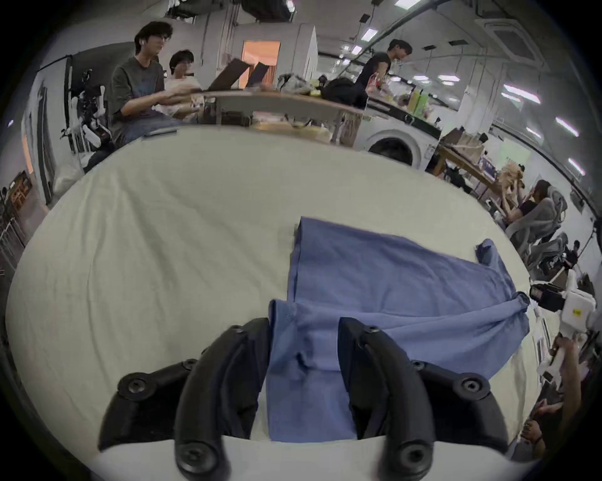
Q1. camera to the spot at pixel column 335, row 238 distance pls
A1. around 245 mm

Q2. camera to the spot at pixel column 221, row 353 distance pls
A2. around 63 mm

Q3. camera to the spot at pixel column 367, row 271 distance pls
A3. around 219 mm

Q4. camera to the spot at pixel column 234, row 319 distance pls
A4. around 160 mm

